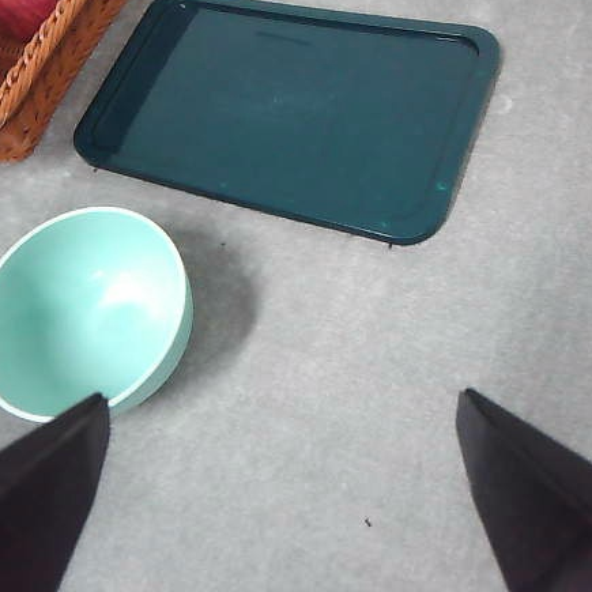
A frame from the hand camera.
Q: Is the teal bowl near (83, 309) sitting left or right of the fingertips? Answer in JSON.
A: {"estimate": "left"}
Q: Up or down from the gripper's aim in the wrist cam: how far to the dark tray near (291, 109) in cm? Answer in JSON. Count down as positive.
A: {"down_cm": -1.9}
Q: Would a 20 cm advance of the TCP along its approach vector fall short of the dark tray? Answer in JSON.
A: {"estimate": true}
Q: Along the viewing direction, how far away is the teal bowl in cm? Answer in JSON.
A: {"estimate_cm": 38.6}
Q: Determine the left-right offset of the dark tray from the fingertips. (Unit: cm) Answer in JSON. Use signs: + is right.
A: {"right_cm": 0.6}
